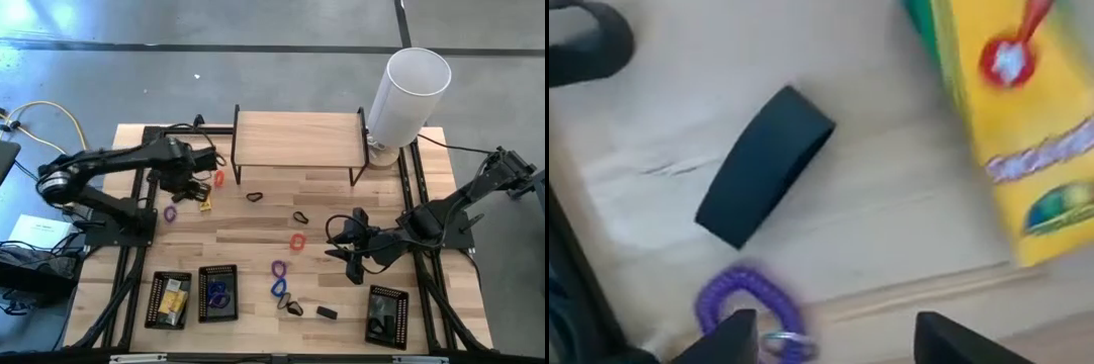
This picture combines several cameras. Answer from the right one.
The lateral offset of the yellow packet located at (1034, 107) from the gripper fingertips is 6.0 cm to the right.
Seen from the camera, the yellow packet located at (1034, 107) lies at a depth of 14.3 cm.
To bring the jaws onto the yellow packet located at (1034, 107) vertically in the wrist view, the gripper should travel 4.5 cm up.
